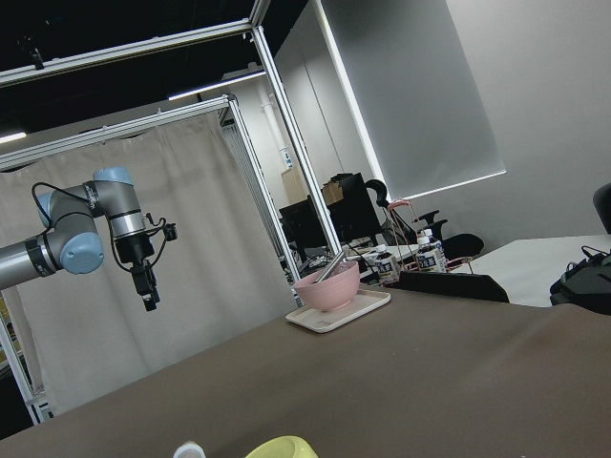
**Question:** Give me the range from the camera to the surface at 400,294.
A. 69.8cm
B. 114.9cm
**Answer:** B

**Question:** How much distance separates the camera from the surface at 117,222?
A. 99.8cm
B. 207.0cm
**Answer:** A

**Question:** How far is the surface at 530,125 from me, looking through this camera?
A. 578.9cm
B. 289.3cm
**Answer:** B

